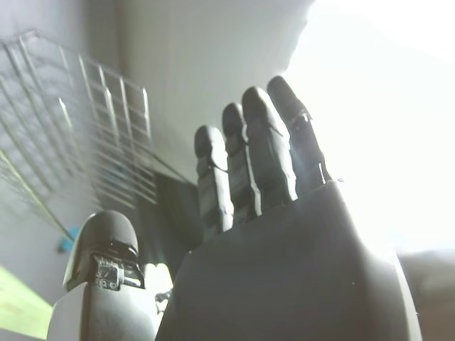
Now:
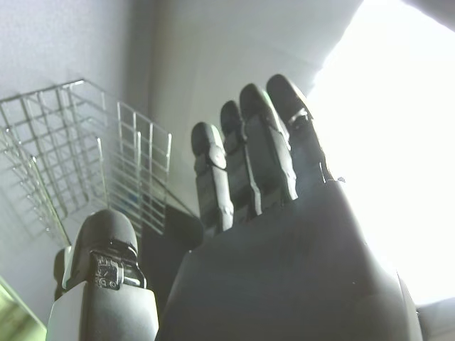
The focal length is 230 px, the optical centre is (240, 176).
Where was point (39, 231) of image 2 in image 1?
[24, 210]
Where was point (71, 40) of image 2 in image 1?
out of view
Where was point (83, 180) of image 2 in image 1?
[62, 155]
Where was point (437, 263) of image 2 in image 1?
[432, 208]
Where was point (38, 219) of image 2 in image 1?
[19, 199]
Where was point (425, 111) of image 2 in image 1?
[429, 47]
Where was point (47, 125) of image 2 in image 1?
[5, 94]
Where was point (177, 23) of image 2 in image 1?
out of view
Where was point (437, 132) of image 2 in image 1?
[441, 71]
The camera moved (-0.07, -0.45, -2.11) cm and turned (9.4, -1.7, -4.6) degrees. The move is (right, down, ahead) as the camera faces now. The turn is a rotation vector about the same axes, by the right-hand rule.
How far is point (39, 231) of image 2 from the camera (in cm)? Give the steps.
Same point in image 1: (24, 210)
Lens distortion: small
With the camera's turn undone = (24, 210) rotated by (-9.4, 1.7, 4.6) degrees = (26, 231)
Parallax in x = 26 − 39 = -13 px
Pixels from centre = 26 − 240 = -214 px
Depth = (focal length × move right − pixels from centre × move ahead) ÷ parallax = (230 × (-0.07) − (-214) × (-2.11)) ÷ (-13) = (-16.1 − 451.54) ÷ (-13) = -467.64 ÷ (-13) = 36.0 cm
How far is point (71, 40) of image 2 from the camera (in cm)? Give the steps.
Same point in image 1: out of view, so can't triangulate
Depth by eye ≈ 26.7 cm
